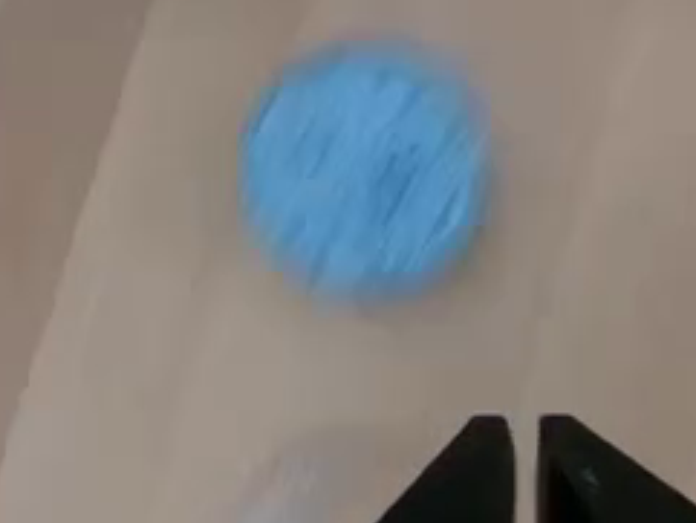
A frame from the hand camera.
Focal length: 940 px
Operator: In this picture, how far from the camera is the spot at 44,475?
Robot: 27.6 cm
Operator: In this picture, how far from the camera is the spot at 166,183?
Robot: 28.3 cm
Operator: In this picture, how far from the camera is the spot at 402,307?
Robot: 26.4 cm
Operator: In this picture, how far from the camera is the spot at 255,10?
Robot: 28.6 cm
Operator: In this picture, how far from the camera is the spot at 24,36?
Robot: 29.9 cm
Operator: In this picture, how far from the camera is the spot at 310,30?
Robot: 28.2 cm
